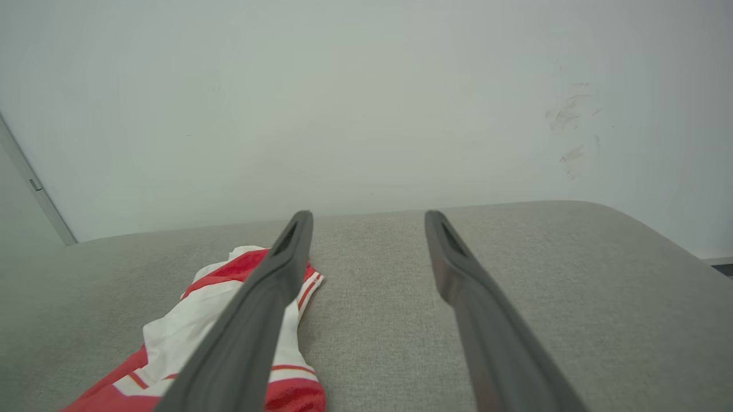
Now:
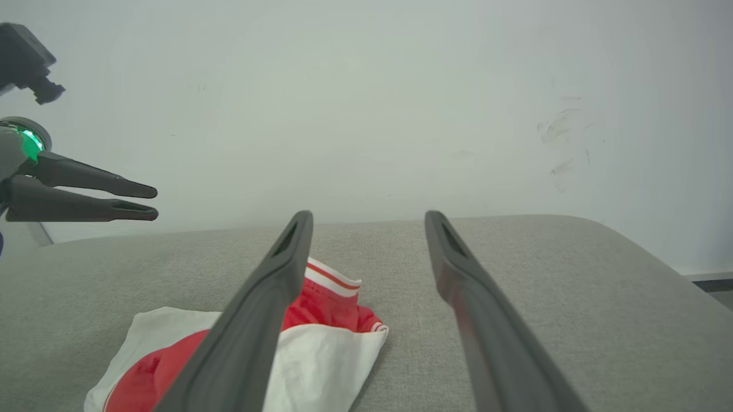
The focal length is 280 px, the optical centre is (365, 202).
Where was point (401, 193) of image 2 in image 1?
[411, 184]
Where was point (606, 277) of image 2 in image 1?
[615, 256]
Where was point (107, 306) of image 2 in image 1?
[139, 294]
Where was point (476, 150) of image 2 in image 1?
[484, 140]
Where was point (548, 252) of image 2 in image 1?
[558, 234]
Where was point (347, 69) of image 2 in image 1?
[356, 64]
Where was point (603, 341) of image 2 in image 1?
[612, 315]
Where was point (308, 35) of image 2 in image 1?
[317, 33]
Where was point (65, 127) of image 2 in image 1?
[87, 131]
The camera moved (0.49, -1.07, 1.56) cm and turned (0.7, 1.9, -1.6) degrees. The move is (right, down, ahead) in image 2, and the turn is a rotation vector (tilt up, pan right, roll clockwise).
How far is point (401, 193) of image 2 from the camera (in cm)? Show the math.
Match in image 1: (411, 184)
Lens distortion: small
Without the rotation = (411, 184) rotated by (-0.7, -1.9, 1.6) degrees = (402, 189)
Disparity in y = 189 − 193 = -4 px, too small to triangulate
Depth ≈ 64.9 cm
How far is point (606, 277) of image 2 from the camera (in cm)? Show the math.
Match in image 1: (615, 256)
Lens distortion: too large to triangulate
Depth ≈ 31.1 cm
